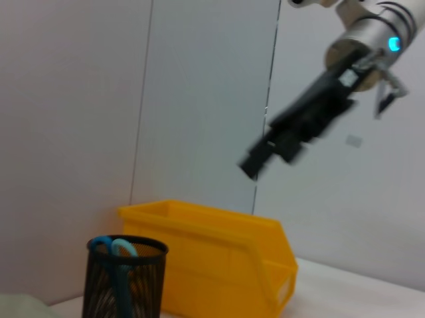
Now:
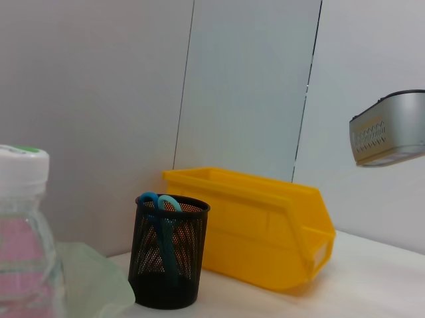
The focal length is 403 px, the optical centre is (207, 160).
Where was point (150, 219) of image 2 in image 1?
[103, 265]
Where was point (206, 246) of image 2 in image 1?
[165, 287]
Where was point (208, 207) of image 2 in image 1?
[166, 248]
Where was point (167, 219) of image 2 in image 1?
[121, 266]
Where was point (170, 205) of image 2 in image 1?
[125, 250]
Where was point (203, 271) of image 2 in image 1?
[163, 314]
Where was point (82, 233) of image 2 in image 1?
[29, 280]
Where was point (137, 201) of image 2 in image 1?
[88, 246]
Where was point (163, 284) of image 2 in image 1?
out of view
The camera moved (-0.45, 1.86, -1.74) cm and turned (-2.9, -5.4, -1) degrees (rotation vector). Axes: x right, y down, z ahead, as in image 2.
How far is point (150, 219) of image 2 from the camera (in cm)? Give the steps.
Match in image 1: (103, 265)
Lens distortion: small
Without the rotation = (103, 265) rotated by (2.9, 5.4, 1) degrees = (142, 240)
Shift in y = 240 - 219 = 21 px
Pixels from centre = 240 - 160 = 80 px
Depth = (focal length * move down - pixels from centre * move ahead) / shift = (403 * 1.86 - 80 * (-1.74)) / 21 = (749.58 - (-139.2)) / 21 = 888.78 / 21 = 42.3 cm
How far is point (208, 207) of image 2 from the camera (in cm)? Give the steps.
Match in image 1: (166, 248)
Lens distortion: small
Without the rotation = (166, 248) rotated by (2.9, 5.4, 1) degrees = (203, 226)
Shift in y = 226 - 207 = 19 px
Pixels from centre = 226 - 160 = 66 px
Depth = (focal length * move down - pixels from centre * move ahead) / shift = (403 * 1.86 - 66 * (-1.74)) / 19 = (749.58 - (-114.84)) / 19 = 864.42 / 19 = 45.5 cm
